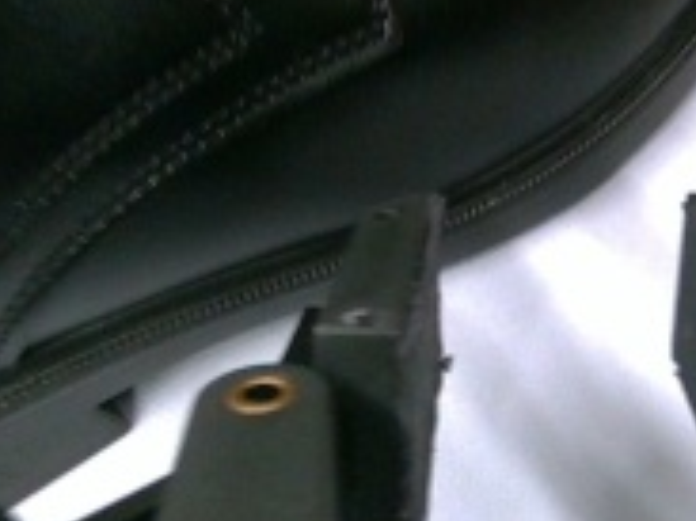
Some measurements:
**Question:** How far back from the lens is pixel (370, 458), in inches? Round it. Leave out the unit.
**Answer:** 3

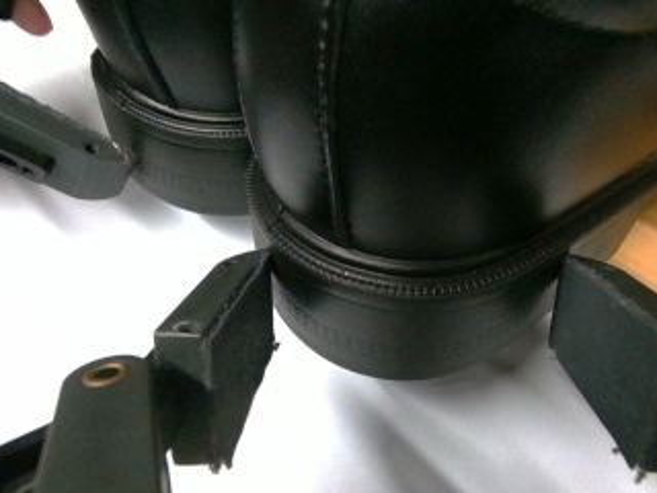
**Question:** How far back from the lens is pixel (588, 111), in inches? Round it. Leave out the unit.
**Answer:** 3

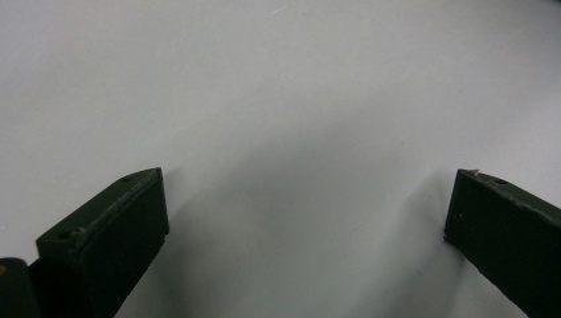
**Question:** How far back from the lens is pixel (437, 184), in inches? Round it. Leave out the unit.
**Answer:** 5

